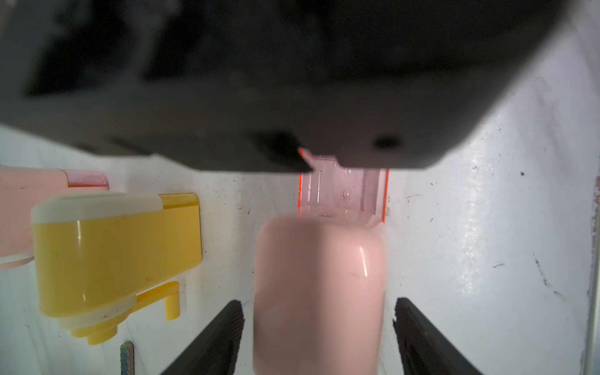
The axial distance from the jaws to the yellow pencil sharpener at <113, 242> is 4 cm.
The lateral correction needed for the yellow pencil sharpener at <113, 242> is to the left.
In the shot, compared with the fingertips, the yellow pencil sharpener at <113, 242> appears higher.
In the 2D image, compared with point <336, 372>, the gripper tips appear higher.
